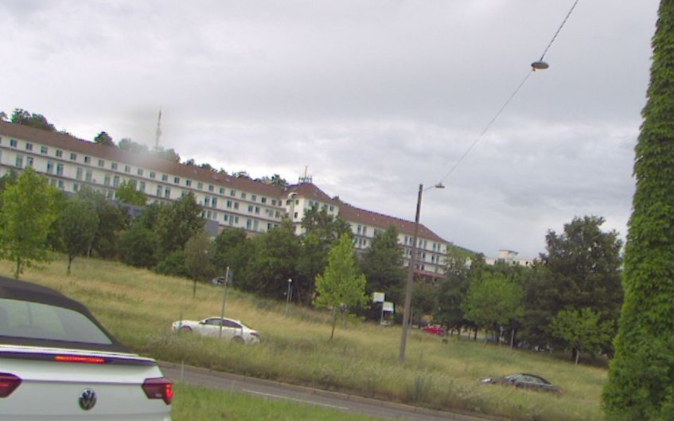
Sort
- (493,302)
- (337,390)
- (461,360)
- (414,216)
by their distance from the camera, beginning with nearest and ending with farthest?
(337,390), (414,216), (461,360), (493,302)

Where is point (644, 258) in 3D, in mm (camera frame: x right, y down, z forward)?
(5040, 736, 12640)

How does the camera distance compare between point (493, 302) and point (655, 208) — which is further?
point (493, 302)

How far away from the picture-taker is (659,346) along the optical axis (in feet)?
38.5

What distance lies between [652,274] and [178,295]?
61986mm

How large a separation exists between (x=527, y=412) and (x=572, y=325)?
49.0 metres

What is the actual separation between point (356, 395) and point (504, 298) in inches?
1852

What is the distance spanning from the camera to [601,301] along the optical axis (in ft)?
249

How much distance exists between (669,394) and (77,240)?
63.2 m

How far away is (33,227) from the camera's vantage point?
51.1m

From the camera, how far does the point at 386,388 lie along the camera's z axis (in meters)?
25.5

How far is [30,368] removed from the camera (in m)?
3.87

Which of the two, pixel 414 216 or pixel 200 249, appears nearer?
pixel 414 216

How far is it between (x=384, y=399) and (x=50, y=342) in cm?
2163

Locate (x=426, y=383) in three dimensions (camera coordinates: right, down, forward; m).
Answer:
(3.10, 5.69, 26.47)

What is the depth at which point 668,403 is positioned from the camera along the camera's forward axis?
10.9m

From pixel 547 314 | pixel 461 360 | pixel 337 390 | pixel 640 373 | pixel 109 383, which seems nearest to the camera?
pixel 109 383

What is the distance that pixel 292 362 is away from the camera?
1054 inches

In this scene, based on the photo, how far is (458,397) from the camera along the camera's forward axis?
83.3ft

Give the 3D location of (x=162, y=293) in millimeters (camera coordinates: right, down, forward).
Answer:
(-15377, 7163, 70364)

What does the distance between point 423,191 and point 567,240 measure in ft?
117

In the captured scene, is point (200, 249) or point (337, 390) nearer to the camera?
point (337, 390)

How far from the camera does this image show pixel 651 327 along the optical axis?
12.3 m
